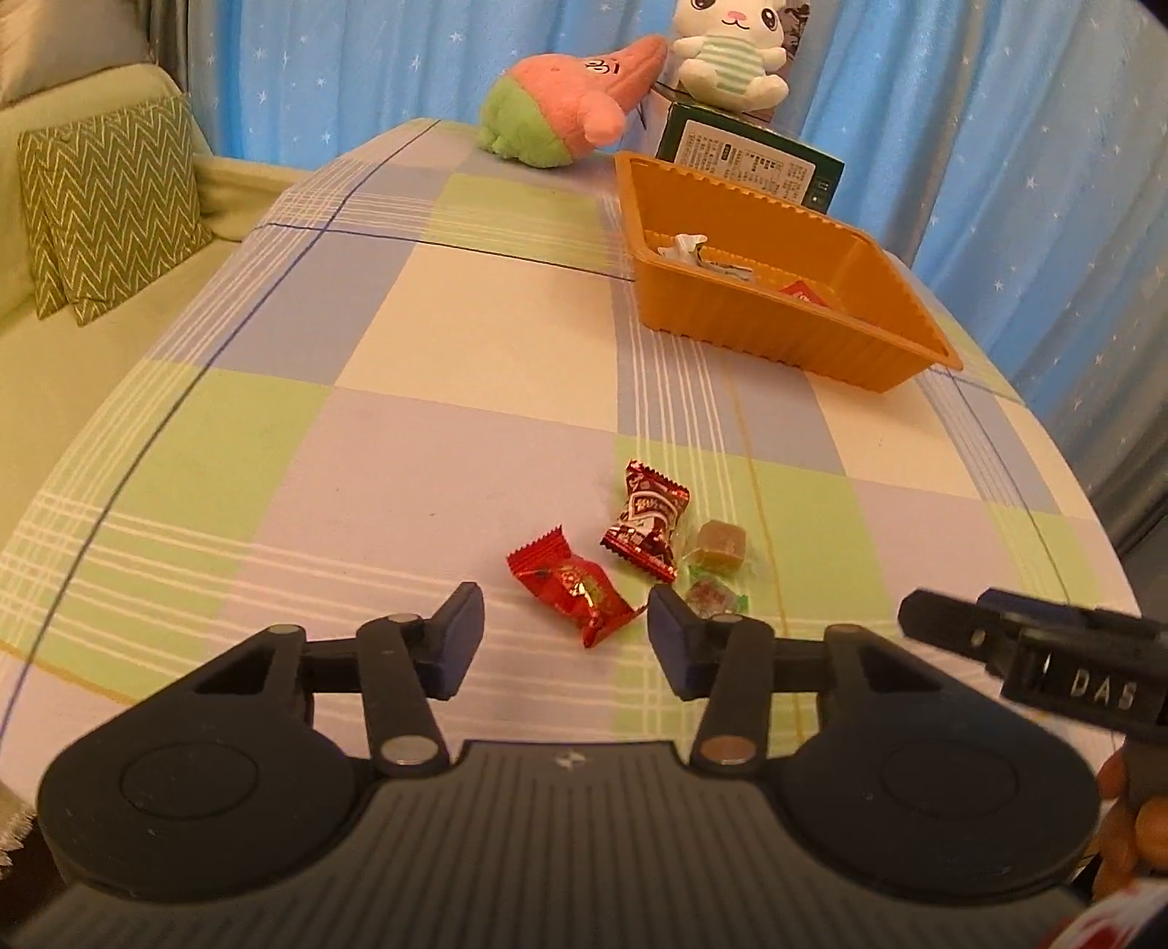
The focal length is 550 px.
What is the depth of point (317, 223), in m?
0.370
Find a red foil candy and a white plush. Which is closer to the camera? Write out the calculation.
Red foil candy: at (566, 581), depth ~ 19.0 cm
White plush: at (728, 47), depth ~ 42.8 cm
Comparison: 19.0 < 42.8
Closer: red foil candy
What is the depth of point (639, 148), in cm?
58.3
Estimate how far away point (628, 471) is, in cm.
24.3
